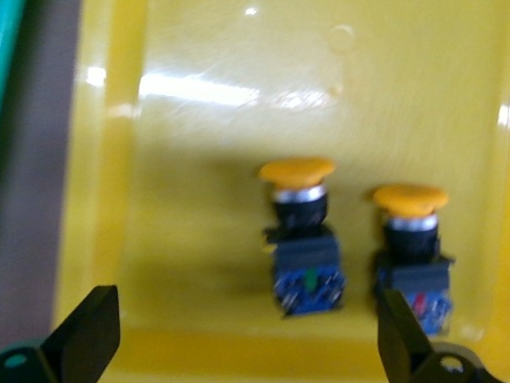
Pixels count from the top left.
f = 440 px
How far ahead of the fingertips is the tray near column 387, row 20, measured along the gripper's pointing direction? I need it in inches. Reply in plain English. Counting only the direction the gripper points, the tray near column 387, row 20 is ahead of the jaw tips by 4.1 inches.
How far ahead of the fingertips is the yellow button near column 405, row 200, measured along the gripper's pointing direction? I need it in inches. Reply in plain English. Counting only the direction the gripper points, the yellow button near column 405, row 200 is ahead of the jaw tips by 2.8 inches.
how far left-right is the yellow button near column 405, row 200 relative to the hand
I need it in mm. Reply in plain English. The sideways correction needed to align the end effector with the yellow button near column 405, row 200 is 76 millimeters right.
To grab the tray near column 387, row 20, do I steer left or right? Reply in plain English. To center on the tray near column 387, row 20, the arm must translate right.
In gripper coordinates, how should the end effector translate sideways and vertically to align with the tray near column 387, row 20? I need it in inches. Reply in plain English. In the gripper's own frame, pointing the fingers straight at the tray near column 387, row 20 calls for a shift of 2.8 inches right and 4.6 inches up.
